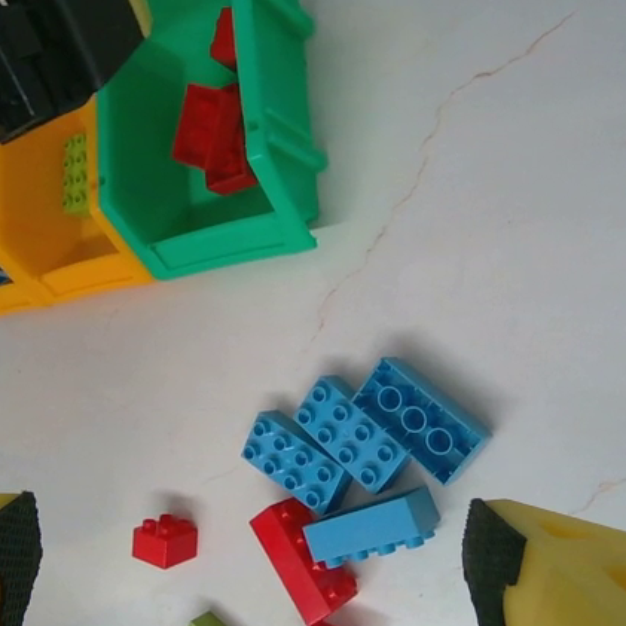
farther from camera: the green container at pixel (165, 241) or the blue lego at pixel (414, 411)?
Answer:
green container
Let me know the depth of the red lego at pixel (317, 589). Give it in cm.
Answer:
30.8
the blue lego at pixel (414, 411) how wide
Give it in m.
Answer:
0.033
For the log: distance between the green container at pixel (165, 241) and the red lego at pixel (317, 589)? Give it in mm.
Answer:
219
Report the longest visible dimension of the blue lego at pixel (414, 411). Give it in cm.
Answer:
6.3
